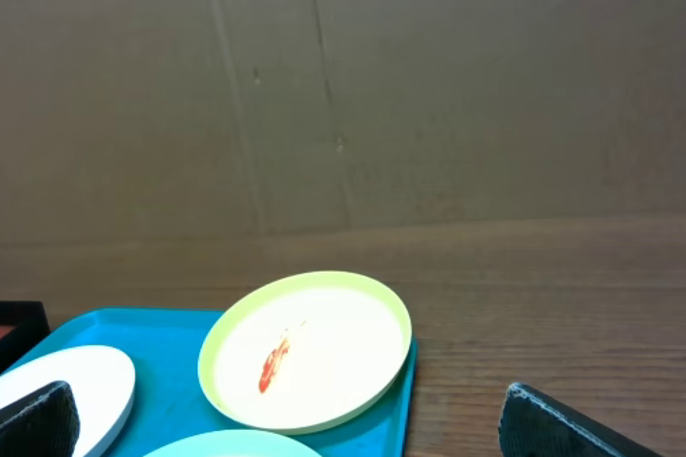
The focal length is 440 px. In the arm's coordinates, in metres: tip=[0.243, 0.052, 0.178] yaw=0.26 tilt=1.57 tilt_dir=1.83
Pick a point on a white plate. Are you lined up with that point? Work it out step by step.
White plate: at (102, 388)
Going straight down, the gripper lands: below the image
Error right in the image ≈ -0.214 m
Error up in the image ≈ 0.245 m
Image right, in the arm's axes = (cos(yaw), sin(yaw)) = (cos(0.26), sin(0.26)) = (0.966, 0.257)
Image up, in the arm's axes = (-sin(yaw), cos(yaw)) = (-0.257, 0.966)
Move = error right * image right + error up * image up = -0.214 * (0.966, 0.257) + 0.245 * (-0.257, 0.966) = (-0.270, 0.182) m
New position = tip + move = (0.243, 0.052) + (-0.270, 0.182) = (-0.027, 0.234) m
Length of the move = sqrt((-0.270)^2 + 0.182^2) = 0.326 m
Lined up (within 0.02 m)? 0.326 >= 0.02, so no
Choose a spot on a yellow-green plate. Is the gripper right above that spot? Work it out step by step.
Yellow-green plate: at (311, 347)
Going straight down, the gripper lands: below the image
Error right in the image ≈ -0.015 m
Error up in the image ≈ 0.251 m
Image right, in the arm's axes = (cos(yaw), sin(yaw)) = (cos(0.26), sin(0.26)) = (0.966, 0.257)
Image up, in the arm's axes = (-sin(yaw), cos(yaw)) = (-0.257, 0.966)
Move = error right * image right + error up * image up = -0.015 * (0.966, 0.257) + 0.251 * (-0.257, 0.966) = (-0.079, 0.239) m
New position = tip + move = (0.243, 0.052) + (-0.079, 0.239) = (0.164, 0.291) m
Length of the move = sqrt((-0.079)^2 + 0.239^2) = 0.252 m
Lined up (within 0.02 m)? 0.252 >= 0.02, so no
